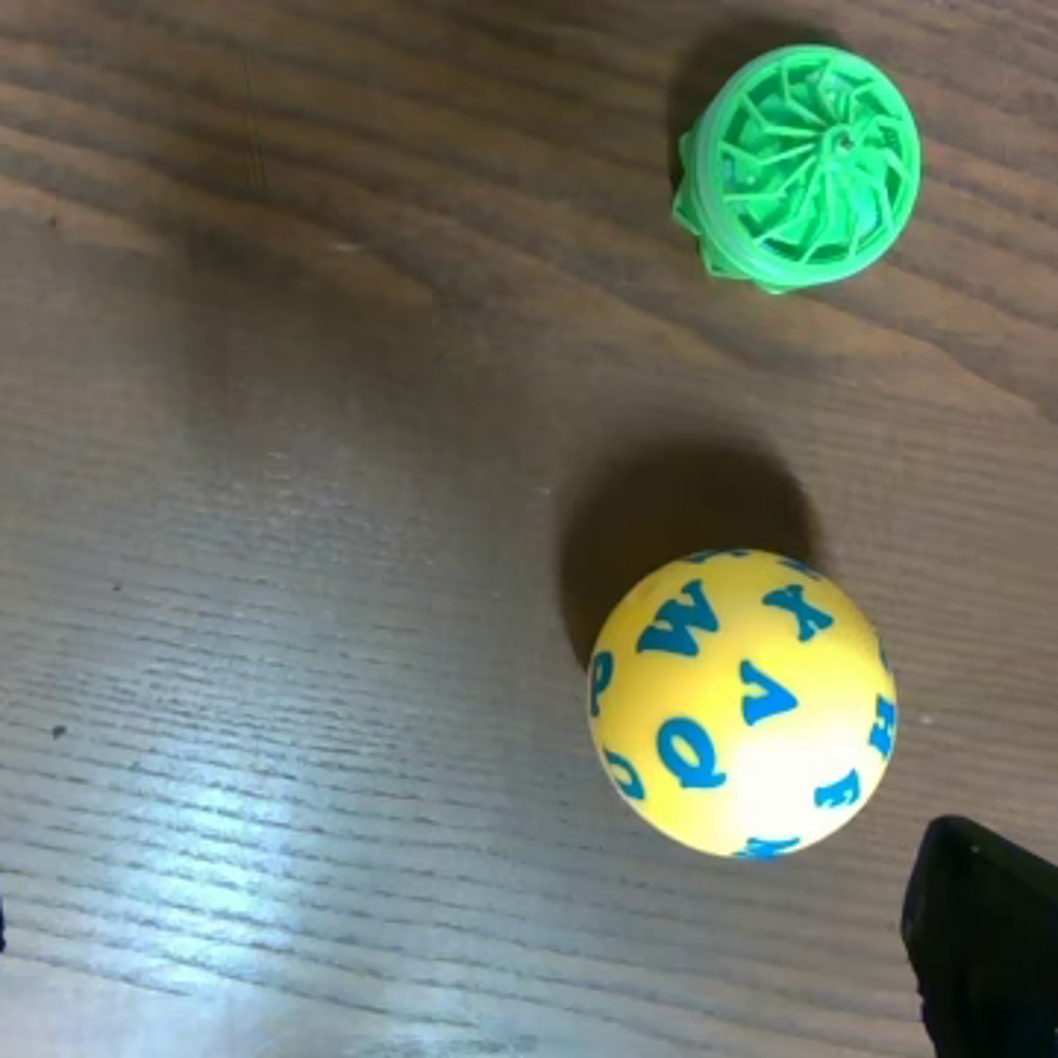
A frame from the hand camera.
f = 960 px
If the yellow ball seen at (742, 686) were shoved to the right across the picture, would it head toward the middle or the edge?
the edge
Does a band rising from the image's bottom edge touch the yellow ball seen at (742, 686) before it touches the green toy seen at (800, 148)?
yes
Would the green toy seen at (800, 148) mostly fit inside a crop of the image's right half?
yes
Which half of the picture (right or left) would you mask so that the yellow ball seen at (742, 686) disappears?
right
